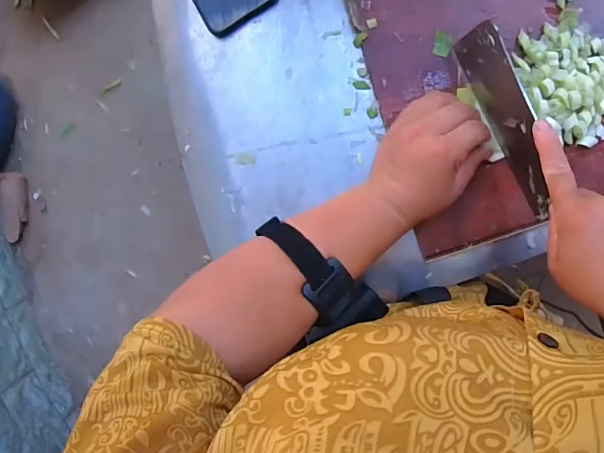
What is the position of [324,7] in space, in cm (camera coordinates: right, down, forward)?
(1.3, -20.5, 39.1)

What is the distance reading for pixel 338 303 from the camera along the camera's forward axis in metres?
0.334

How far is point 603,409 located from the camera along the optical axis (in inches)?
5.77

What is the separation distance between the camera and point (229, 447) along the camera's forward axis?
17.4 centimetres

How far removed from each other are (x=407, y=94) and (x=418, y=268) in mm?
163

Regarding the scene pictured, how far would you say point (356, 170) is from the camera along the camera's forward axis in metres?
0.402

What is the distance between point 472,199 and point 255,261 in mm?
212

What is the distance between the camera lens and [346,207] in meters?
0.341

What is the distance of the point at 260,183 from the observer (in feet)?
1.358

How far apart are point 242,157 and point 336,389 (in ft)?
0.911

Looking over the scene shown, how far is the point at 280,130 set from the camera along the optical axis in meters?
0.408

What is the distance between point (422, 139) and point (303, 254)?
0.126m

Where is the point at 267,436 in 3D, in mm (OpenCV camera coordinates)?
(-19, 87, 174)

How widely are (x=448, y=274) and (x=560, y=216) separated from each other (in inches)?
6.04

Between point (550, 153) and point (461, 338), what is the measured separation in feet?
0.549

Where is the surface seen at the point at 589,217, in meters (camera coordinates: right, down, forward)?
(0.189, -0.003, 0.255)

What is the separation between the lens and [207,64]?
16.07 inches

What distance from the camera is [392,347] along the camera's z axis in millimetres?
188
